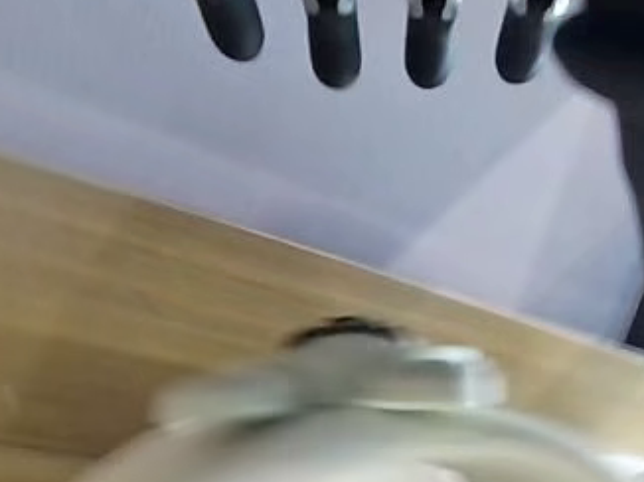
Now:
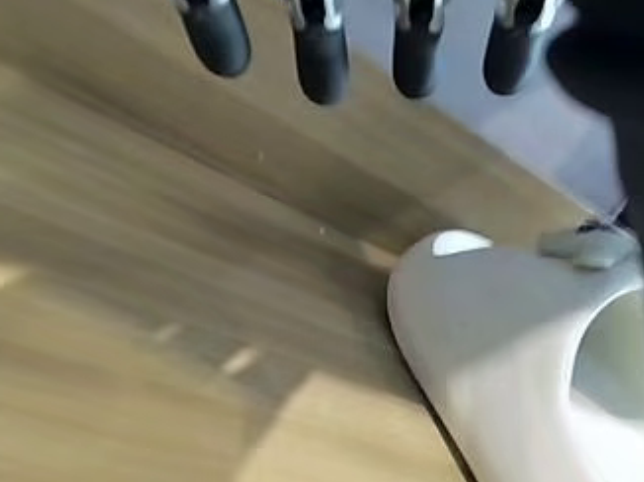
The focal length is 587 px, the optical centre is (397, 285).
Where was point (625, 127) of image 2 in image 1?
on the gripper
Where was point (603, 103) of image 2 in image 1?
on the gripper
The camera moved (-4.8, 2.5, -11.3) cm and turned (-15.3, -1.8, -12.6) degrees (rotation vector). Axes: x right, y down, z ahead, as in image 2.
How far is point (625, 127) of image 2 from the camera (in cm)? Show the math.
In image 1: it moves with the camera, so can't triangulate
Depth by eye ≈ 6.2 cm
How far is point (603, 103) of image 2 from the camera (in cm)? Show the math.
In image 1: it moves with the camera, so can't triangulate
Depth by eye ≈ 6.3 cm
